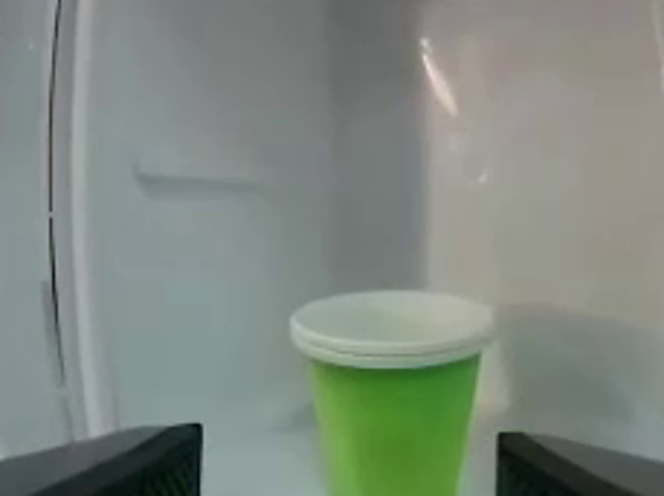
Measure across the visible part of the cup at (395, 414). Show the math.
Actual span: about 5.4 cm
Edge pixels: (314, 414), (474, 414)
Span in pixels = 474 - 314 = 160 px
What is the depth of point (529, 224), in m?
0.219
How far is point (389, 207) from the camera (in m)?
0.266
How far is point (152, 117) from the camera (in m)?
0.193
